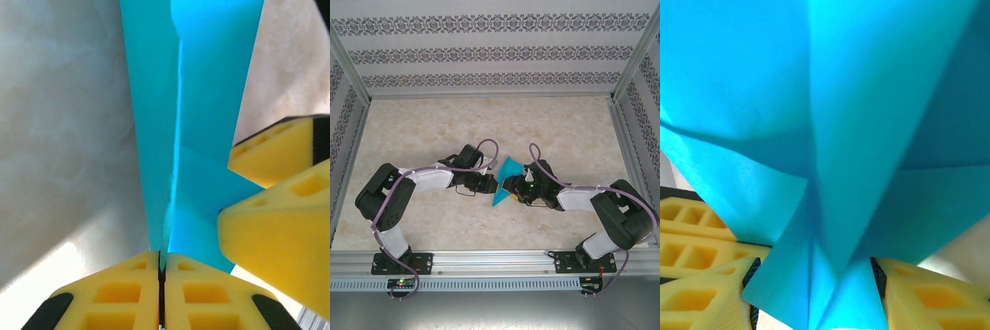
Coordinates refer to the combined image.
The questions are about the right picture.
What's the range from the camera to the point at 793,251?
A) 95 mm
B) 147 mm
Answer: A
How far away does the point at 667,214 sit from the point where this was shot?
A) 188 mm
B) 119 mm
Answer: B
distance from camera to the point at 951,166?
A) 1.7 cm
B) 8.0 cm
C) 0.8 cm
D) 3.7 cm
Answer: B
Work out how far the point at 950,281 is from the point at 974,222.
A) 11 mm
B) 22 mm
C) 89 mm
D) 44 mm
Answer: B
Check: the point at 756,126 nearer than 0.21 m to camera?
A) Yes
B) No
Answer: A
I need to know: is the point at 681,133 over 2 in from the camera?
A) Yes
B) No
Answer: A
